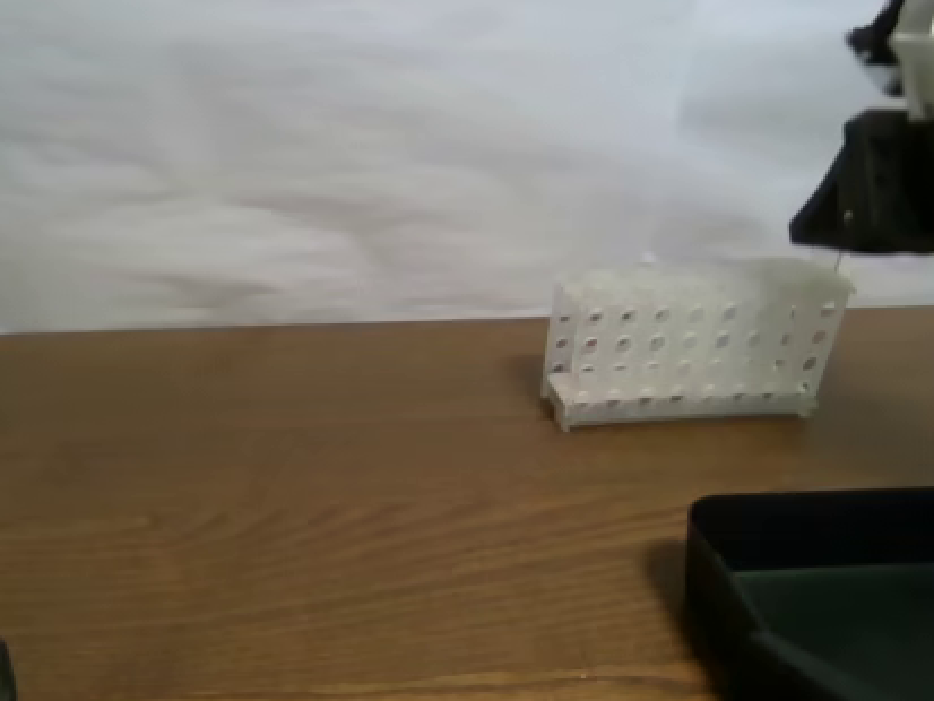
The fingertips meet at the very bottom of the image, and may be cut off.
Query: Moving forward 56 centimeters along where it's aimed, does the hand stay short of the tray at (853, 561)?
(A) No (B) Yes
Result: A
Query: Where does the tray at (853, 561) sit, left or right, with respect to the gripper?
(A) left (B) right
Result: B
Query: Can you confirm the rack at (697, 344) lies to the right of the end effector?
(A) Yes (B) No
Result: A
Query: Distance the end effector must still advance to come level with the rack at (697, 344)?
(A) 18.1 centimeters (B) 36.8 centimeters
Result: B
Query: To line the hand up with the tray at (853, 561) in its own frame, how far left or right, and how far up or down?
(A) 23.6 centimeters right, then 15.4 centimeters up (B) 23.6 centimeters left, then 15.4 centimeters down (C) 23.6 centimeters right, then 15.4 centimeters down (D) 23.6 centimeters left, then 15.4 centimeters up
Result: C
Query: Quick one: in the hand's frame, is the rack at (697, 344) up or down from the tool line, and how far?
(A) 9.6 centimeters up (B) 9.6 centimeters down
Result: B
